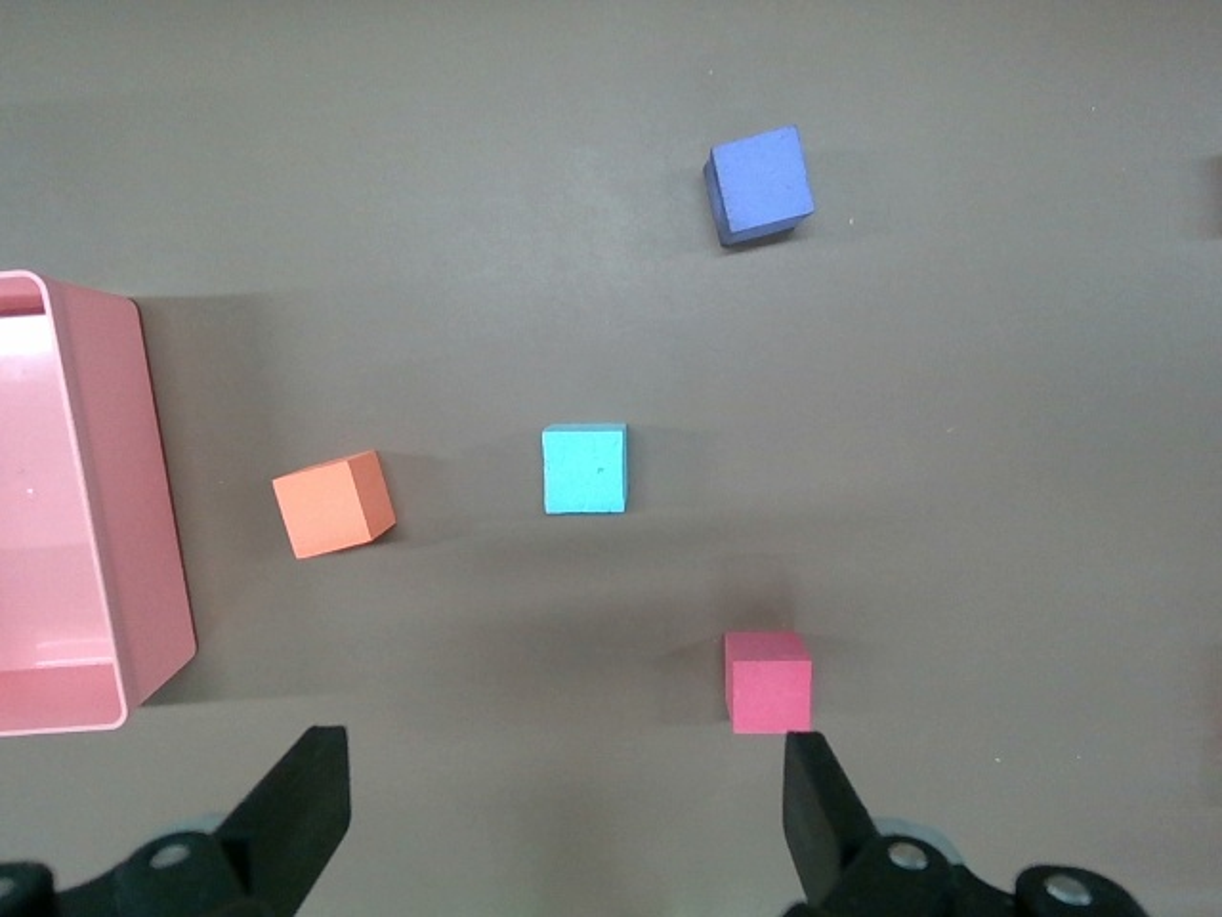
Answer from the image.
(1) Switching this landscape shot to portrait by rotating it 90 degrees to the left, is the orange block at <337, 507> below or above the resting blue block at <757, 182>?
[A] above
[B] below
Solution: B
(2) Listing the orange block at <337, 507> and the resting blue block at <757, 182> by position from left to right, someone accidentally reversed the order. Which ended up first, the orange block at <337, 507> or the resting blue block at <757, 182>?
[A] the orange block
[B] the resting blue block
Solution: B
